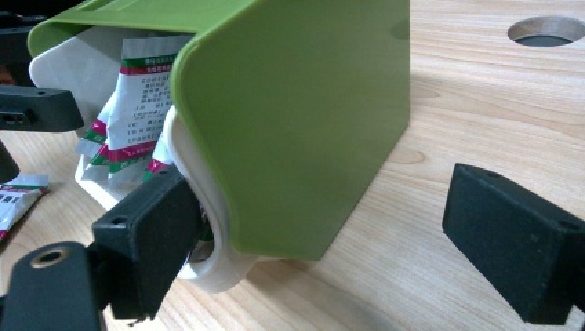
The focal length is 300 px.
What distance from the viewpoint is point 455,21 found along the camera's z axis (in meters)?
0.29

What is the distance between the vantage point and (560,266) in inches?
2.38

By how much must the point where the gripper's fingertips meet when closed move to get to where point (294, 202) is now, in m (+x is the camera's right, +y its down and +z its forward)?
(-0.008, 0.009, 0.012)

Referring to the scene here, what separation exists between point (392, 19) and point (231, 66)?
0.337ft

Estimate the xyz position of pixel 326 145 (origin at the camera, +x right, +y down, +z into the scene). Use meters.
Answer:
(0.015, -0.009, 0.131)

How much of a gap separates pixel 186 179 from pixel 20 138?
1.527 feet

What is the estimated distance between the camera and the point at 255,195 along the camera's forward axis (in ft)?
0.34

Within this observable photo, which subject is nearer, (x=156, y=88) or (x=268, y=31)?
(x=268, y=31)

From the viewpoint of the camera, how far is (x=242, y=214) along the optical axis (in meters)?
0.10

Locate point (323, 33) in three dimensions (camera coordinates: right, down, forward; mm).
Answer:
(11, -47, 107)

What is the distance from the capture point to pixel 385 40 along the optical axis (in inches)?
5.74

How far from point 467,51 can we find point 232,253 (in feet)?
0.84

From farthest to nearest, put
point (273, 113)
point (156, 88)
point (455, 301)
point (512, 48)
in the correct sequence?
point (512, 48) > point (156, 88) > point (455, 301) > point (273, 113)

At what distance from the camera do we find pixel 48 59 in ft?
0.50

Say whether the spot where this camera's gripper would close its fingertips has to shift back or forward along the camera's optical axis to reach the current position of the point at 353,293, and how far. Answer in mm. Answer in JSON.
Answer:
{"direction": "forward", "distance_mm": 34}

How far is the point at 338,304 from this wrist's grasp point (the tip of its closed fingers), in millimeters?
71

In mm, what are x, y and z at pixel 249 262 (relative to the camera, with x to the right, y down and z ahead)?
(-17, 39, 119)

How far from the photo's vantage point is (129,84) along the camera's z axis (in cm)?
15.2

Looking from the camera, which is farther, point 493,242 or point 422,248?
point 422,248

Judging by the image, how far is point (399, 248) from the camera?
155 millimetres

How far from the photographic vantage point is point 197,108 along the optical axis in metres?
0.08

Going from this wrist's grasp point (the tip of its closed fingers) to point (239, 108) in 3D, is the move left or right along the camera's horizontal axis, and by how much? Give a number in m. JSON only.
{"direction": "left", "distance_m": 0.024}

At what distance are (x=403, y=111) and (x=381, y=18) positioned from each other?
0.07 metres

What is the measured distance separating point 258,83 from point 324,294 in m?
0.11

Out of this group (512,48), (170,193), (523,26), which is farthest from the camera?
(523,26)

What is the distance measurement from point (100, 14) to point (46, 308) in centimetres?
12.9

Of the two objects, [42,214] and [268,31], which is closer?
[268,31]
